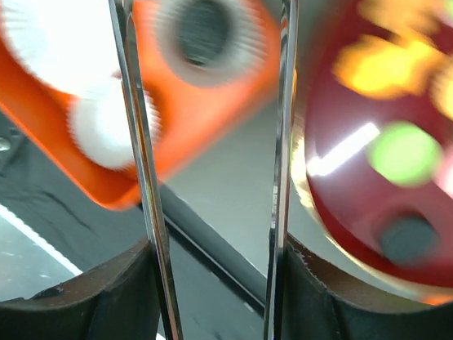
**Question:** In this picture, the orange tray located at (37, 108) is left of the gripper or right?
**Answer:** Left.

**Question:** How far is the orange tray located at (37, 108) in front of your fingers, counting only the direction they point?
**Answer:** Approx. 5.5 in.

